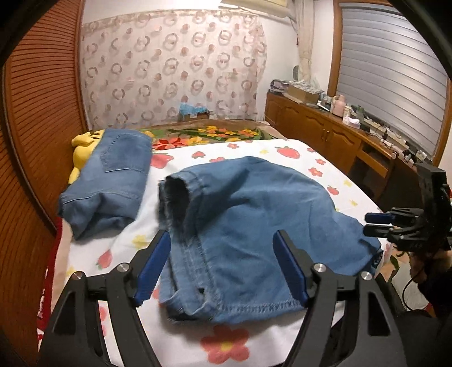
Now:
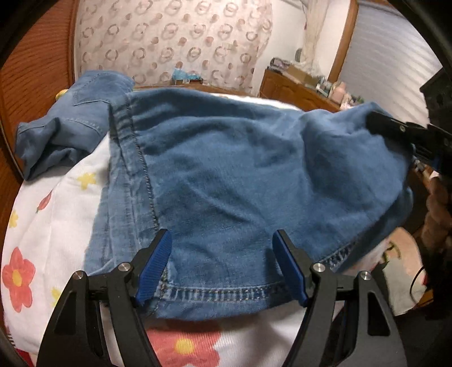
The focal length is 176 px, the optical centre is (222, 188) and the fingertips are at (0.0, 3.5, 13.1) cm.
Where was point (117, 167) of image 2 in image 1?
[172, 228]
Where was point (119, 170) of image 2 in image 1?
[174, 231]
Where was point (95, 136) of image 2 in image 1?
[136, 205]
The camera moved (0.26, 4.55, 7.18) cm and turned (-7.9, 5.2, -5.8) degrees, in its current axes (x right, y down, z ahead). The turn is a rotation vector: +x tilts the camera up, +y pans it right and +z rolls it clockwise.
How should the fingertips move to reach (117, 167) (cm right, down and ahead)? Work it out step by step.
Same point in image 1: (172, 228)
Lens distortion: too large to triangulate
Depth ≈ 13.8 cm
Right of the camera ≈ -9.5 cm
Down from the camera ≈ -1.9 cm
From the fingertips = (right, down, depth) − fingertips = (-9.5, -1.9, 13.8) − (0.0, 3.5, 13.1) = (-9.5, -5.4, 0.7) cm
Between the fingers? no
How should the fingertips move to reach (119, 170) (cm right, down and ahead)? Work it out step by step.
Same point in image 1: (174, 231)
Lens distortion: too large to triangulate
Depth ≈ 13.7 cm
Right of the camera ≈ -9.2 cm
Down from the camera ≈ -1.6 cm
From the fingertips = (right, down, depth) − fingertips = (-9.2, -1.6, 13.7) − (0.0, 3.5, 13.1) = (-9.2, -5.1, 0.6) cm
Between the fingers? no
